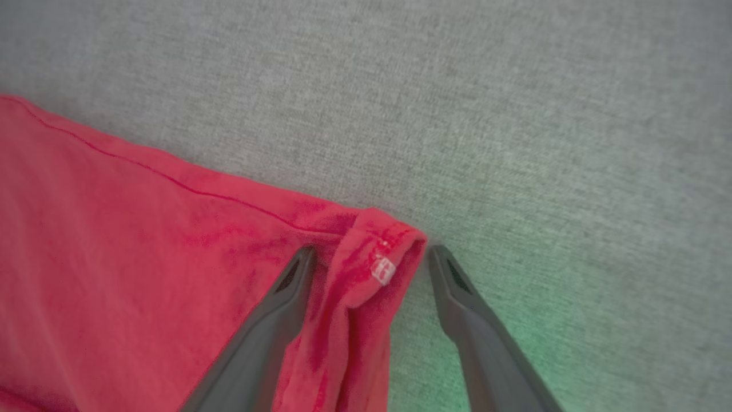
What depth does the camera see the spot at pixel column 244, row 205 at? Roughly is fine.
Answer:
About 10 cm
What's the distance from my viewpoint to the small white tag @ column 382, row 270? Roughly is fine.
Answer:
About 8 cm
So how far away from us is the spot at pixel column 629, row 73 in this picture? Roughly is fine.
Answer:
About 9 cm
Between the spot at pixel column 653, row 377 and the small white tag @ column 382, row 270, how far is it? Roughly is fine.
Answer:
About 10 cm
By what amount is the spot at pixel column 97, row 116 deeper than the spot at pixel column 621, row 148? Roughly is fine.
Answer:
About 3 cm
